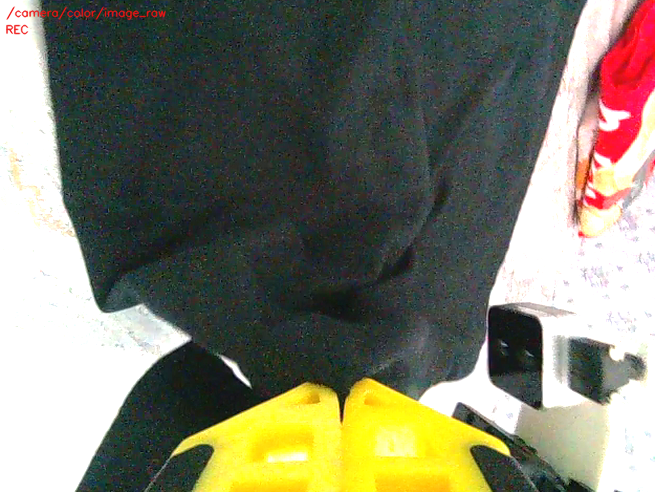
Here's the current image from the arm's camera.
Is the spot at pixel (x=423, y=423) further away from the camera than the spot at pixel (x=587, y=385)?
No

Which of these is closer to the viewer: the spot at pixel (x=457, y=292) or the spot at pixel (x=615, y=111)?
The spot at pixel (x=457, y=292)

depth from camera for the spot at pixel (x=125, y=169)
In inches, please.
5.7 inches

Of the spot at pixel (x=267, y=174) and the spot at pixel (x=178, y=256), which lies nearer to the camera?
The spot at pixel (x=178, y=256)

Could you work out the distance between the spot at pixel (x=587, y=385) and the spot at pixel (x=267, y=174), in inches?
6.3 inches

